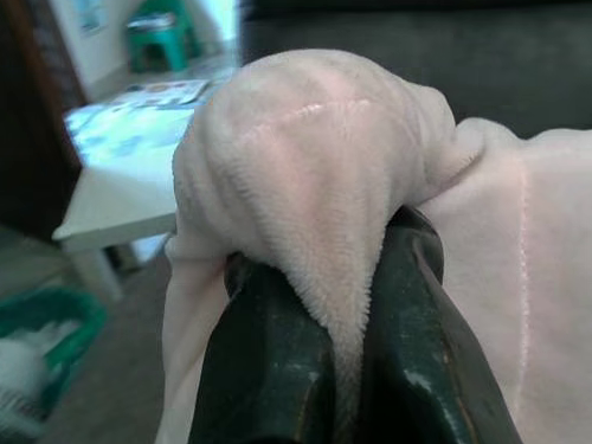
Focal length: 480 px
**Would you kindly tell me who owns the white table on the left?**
I'm sorry, but I can't tell from the photo who owns the table.

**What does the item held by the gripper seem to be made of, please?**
It seems to be made of a soft, fluffy fabric, like plush or fleece.

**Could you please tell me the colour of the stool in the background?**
The stool in the background is green.

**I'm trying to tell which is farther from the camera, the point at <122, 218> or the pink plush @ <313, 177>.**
It would be the point at <122, 218>.

